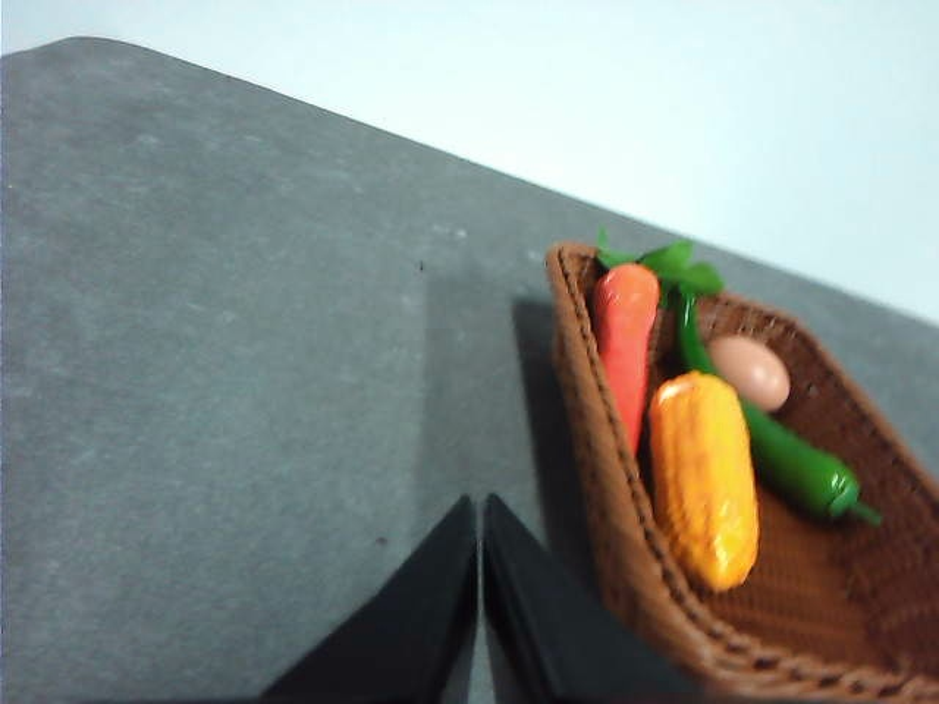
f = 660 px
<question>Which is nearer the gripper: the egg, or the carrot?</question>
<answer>carrot</answer>
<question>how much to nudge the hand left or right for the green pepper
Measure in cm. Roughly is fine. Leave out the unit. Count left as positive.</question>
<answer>-17</answer>
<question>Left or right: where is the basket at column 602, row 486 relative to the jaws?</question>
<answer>right</answer>
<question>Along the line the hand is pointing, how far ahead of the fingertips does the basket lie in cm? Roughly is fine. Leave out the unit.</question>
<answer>11</answer>
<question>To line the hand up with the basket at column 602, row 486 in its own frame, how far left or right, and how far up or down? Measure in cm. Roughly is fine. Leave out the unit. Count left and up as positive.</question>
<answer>-4, -6</answer>
